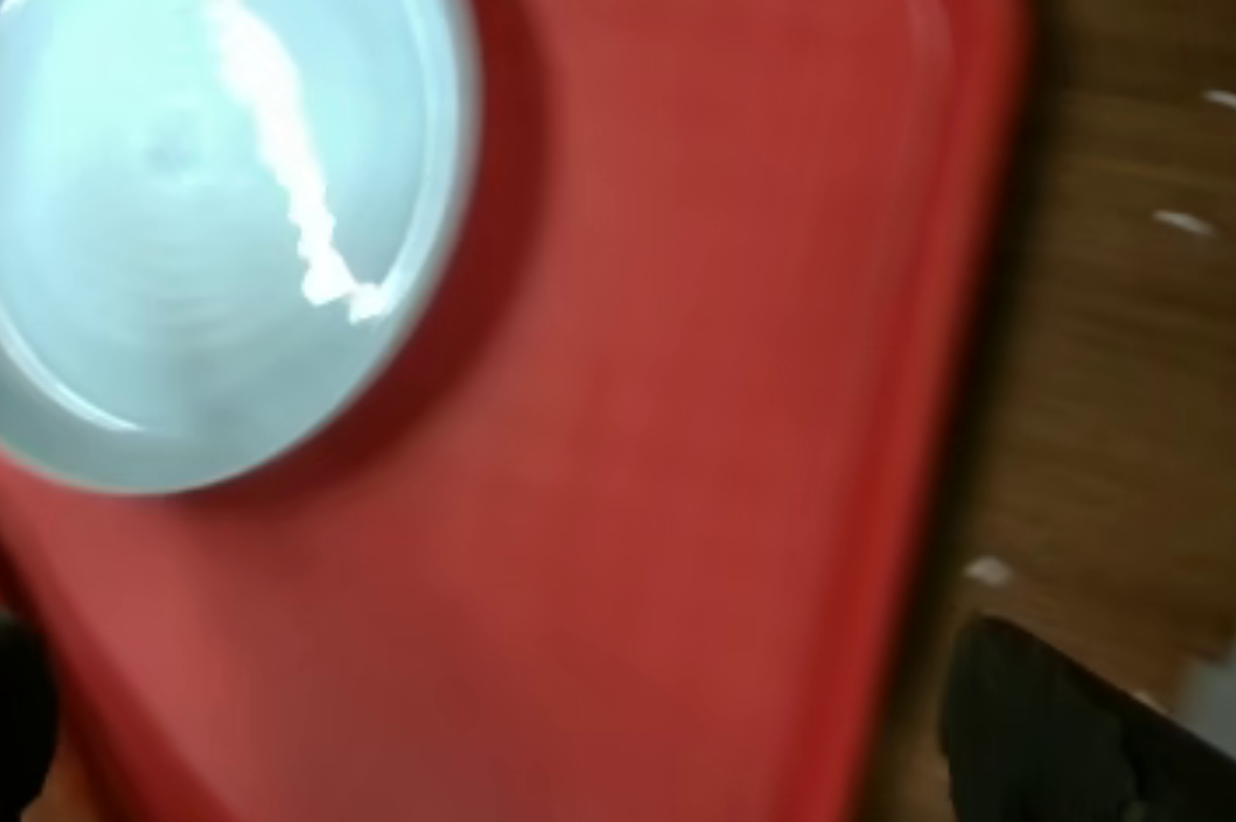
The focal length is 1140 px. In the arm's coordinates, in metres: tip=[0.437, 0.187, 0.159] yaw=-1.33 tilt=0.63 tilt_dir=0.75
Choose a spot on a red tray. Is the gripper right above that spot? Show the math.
Red tray: pixel (488, 652)
Spot straight below the gripper: (744, 494)
Error right in the image ≈ -0.060 m
Error up in the image ≈ -0.039 m
Image right, in the arm's axes = (cos(yaw), sin(yaw)) = (cos(-1.33), sin(-1.33)) = (0.238, -0.971)
Image up, in the arm's axes = (-sin(yaw), cos(yaw)) = (0.971, 0.238)
Move = error right × image right + error up × image up = -0.060 × (0.238, -0.971) + (-0.039) × (0.971, 0.238) = (-0.052, 0.049) m
Target = tip + move = (0.437, 0.187) + (-0.052, 0.049) = (0.385, 0.236) m
Length of the move = √((-0.052)² + 0.049²) = 0.071 m
Lined up (within 0.02 m)? 0.071 ≥ 0.02, so no
